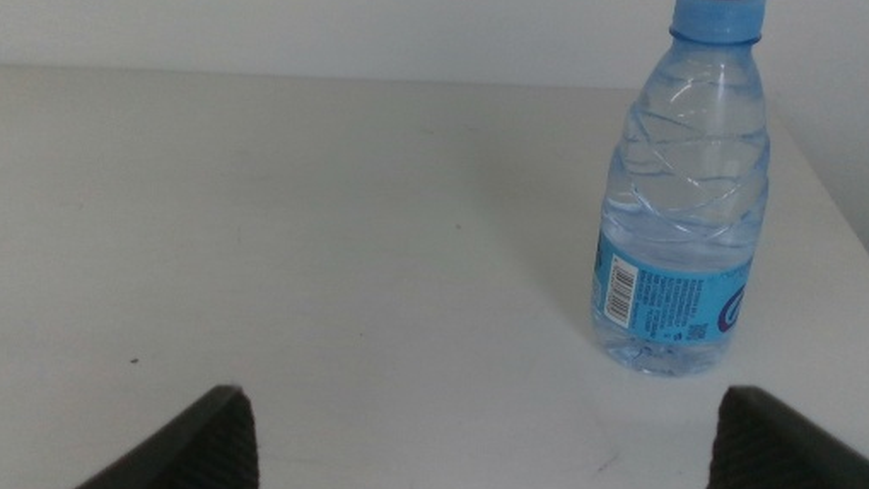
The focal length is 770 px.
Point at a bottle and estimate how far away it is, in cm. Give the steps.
Pixel: (683, 199)
Opposite edges: (609, 165), (768, 191)
Span in pixels = √((768 - 609)² + (191 - 165)²) = 161 px
Physical span ≈ 6.2 cm
Distance from the camera = focal length × physical span / span in pixels = 770 × 6.2 / 161 = 29.7 cm
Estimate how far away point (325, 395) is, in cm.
33.5
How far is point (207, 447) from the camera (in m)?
0.097
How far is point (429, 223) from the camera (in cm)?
45.5
